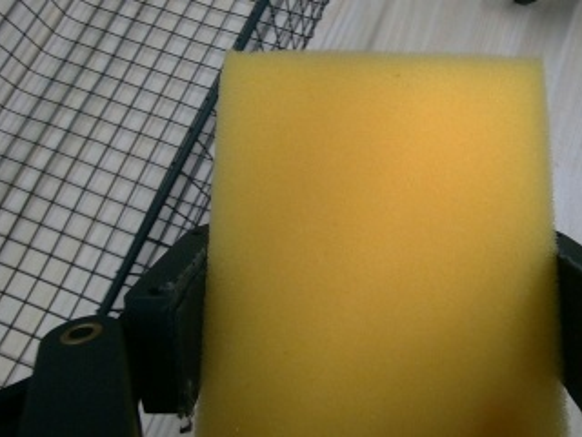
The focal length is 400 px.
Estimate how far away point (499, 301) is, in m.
0.072
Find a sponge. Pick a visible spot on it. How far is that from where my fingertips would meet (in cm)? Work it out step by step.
Where the fingertips would meet: pixel (370, 241), depth: about 11.2 cm
Sponge: pixel (377, 246), depth: about 7.2 cm
Forward = object depth - fingertip depth = 7.2 - 11.2 = -4.0 cm
Right of the fingertips: about -0.3 cm
Down from the fingertips: about -0.1 cm
Total distance = sqrt(forward^2 + right^2 + down^2) = sqrt((-4.0)^2 + (-0.3)^2 + (-0.1)^2) = 4.0 cm
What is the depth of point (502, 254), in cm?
7.3
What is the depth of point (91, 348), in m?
0.059
